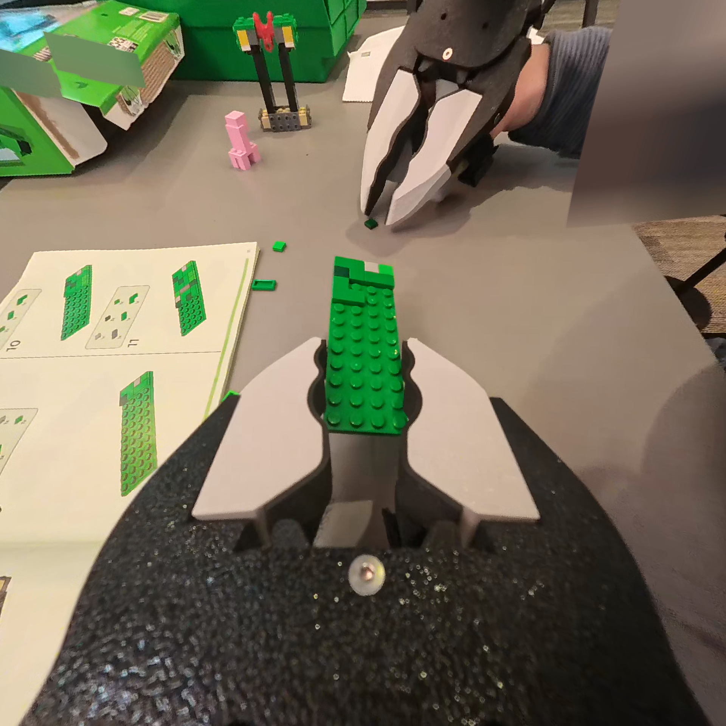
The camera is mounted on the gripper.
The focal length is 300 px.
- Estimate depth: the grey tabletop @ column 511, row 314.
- I'd estimate 19.7 centimetres.
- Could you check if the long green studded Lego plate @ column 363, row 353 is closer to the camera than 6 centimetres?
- no
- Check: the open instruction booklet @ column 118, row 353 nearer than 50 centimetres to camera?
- yes
